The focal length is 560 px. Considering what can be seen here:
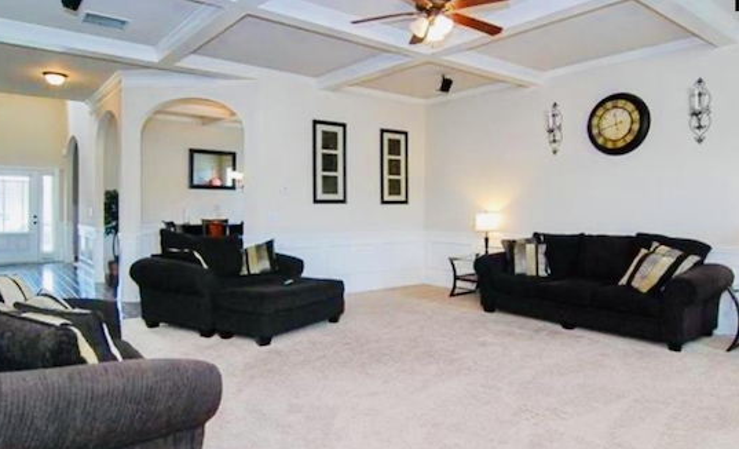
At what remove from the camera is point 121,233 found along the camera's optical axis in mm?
6622

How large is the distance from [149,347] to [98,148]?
448cm

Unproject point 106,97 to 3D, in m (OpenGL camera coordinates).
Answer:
(-3.33, 1.61, -7.18)

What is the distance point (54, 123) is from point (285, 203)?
697 centimetres

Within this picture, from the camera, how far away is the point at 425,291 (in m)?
7.40

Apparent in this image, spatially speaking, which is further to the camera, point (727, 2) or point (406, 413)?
point (727, 2)

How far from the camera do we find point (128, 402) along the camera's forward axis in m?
1.58

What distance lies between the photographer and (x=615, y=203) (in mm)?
5878

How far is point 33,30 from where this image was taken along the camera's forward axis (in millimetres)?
5086

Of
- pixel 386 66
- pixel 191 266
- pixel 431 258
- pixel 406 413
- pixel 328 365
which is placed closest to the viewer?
pixel 406 413

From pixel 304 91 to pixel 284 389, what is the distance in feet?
14.1

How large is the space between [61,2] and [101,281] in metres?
4.72

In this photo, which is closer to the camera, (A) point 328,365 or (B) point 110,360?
(B) point 110,360

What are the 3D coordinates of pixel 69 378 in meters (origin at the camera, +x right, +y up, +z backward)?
(-0.82, -0.42, -1.53)

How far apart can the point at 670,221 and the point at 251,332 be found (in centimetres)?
412

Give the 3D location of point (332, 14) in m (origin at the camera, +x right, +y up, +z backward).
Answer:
(-0.30, 1.73, -4.64)

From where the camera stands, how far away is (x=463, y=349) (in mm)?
4470

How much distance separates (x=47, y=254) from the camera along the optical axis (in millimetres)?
11214

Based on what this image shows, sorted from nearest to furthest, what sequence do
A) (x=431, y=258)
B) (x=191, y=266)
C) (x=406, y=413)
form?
(x=406, y=413)
(x=191, y=266)
(x=431, y=258)

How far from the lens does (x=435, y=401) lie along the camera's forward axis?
10.8ft

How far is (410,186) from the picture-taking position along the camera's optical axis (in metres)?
7.99

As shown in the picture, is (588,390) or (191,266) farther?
(191,266)

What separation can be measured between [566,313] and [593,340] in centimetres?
48
